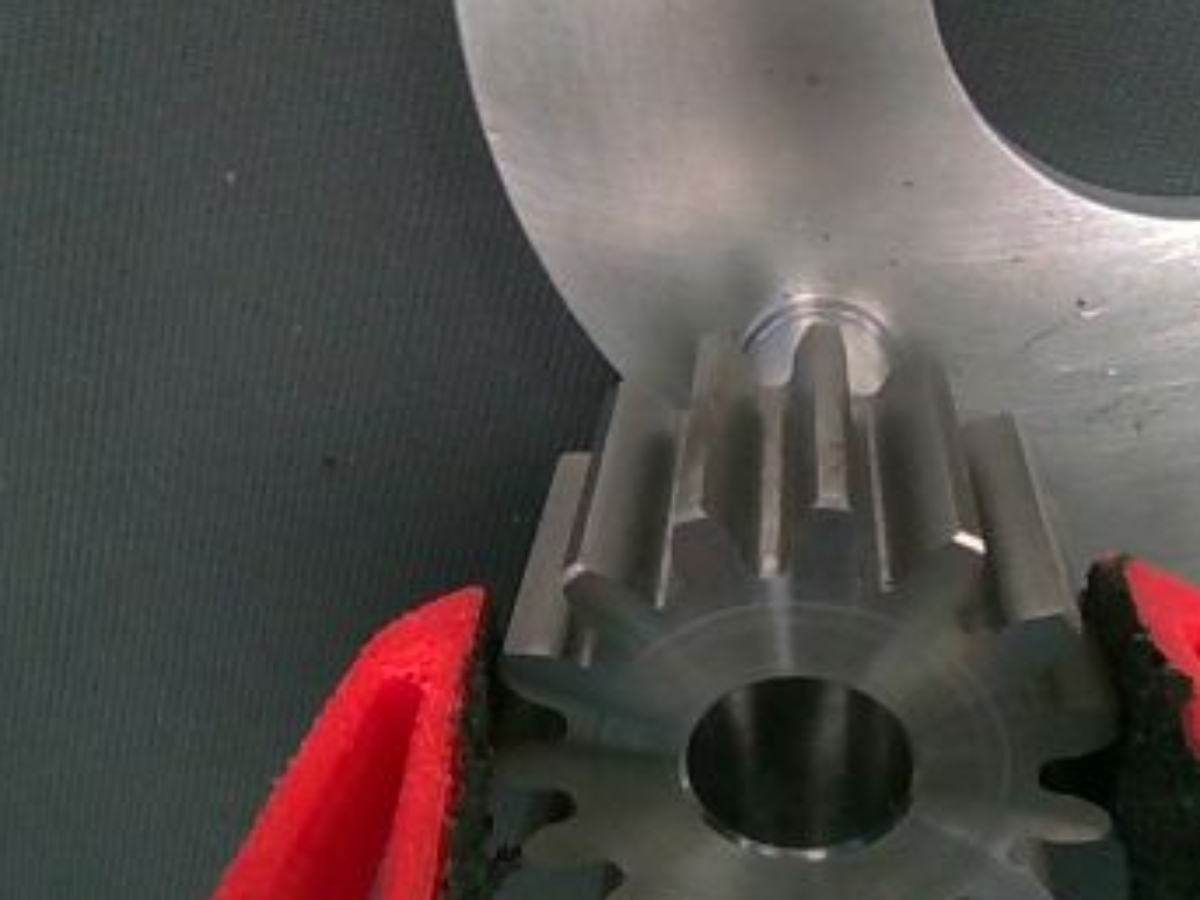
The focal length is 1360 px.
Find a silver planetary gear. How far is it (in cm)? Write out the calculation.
Pixel: (795, 628)
Opposite edges: (542, 707), (1075, 608)
Apparent size = sqrt((1075 - 542)^2 + (707 - 608)^2) = 542 px
Real size: about 3.5 cm
Depth = focal length * real size / apparent size = 1360 * 3.5 / 542 = 8.8 cm
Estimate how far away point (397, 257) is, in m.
0.140
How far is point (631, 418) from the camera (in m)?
0.100
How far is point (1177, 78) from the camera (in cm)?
12.5
